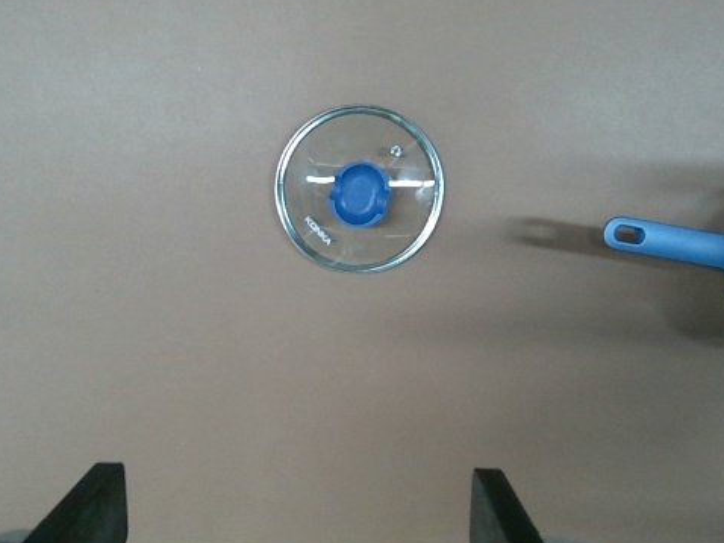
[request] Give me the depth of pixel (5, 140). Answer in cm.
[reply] 59 centimetres
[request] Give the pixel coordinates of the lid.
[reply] (359, 190)
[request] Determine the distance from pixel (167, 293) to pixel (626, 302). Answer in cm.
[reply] 50 centimetres
